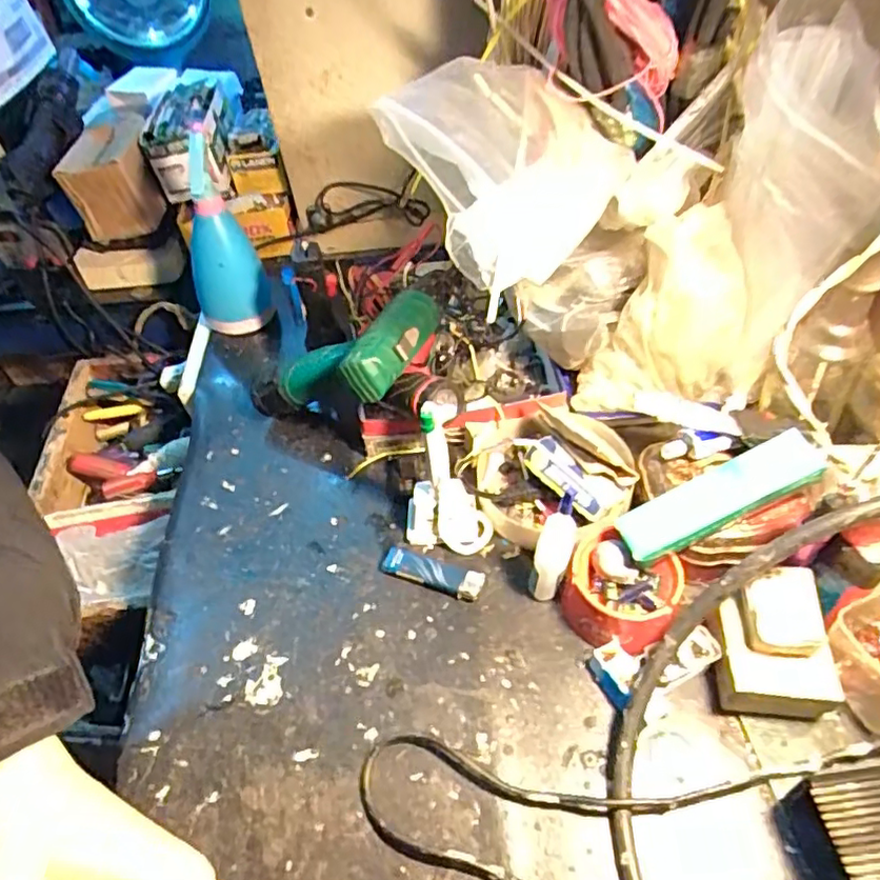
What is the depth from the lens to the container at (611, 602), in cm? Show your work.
Edges: (617, 531), (573, 631)
Physical span parallel to the image plane ≈ 8.2 cm
Span in pixels = sqrt((617 - 573)^2 + (631 - 531)^2) = 109 px
Focal length ≈ 640 px
Distance = focal length * physical span / span in pixels = 640 * 8.2 / 109 = 48.1 cm
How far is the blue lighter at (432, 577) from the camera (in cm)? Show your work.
Edges: (383, 556), (482, 589)
Physical span parallel to the image plane ≈ 8.6 cm
Span in pixels = sqrt((482 - 383)^2 + (589 - 556)^2) = 104 px
Distance = focal length * physical span / span in pixels = 640 * 8.6 / 104 = 52.9 cm
